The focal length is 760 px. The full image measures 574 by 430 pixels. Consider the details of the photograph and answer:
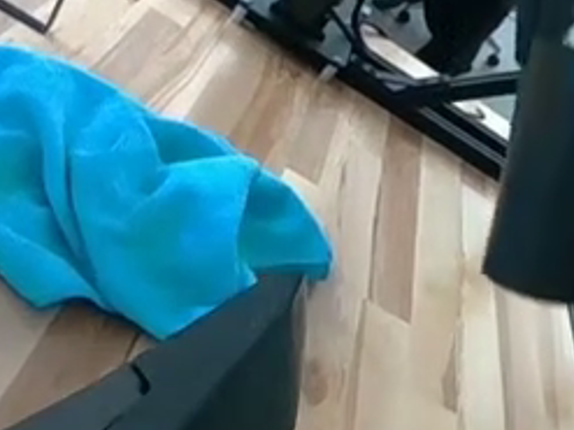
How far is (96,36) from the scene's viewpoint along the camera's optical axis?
624mm

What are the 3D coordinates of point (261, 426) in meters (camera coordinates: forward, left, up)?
(0.088, 0.002, -0.024)

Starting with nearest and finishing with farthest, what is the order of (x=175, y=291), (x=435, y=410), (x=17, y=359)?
(x=17, y=359) < (x=175, y=291) < (x=435, y=410)

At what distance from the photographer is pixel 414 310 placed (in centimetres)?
58.7

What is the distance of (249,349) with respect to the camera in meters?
0.083

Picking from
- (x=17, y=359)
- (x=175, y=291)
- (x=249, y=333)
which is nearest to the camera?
(x=249, y=333)

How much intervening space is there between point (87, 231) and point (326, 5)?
0.432m

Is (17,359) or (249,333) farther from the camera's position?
(17,359)

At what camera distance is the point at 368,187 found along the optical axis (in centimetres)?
68.1

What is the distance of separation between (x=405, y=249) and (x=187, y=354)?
0.572 m

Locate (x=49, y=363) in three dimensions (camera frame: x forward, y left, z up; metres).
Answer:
(0.401, 0.114, -0.073)

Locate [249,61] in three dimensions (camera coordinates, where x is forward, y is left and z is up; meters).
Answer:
(0.730, 0.033, 0.147)

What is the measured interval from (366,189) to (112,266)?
298mm

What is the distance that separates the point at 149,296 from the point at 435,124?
18.68 inches

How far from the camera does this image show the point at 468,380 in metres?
0.560

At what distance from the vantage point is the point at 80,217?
43.8cm

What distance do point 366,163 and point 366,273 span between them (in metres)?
0.155

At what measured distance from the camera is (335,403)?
477 millimetres

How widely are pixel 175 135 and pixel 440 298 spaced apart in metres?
0.255

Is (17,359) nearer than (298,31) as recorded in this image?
Yes

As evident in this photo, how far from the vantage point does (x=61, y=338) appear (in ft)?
1.362

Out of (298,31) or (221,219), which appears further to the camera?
(298,31)

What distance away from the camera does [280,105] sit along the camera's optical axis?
699mm
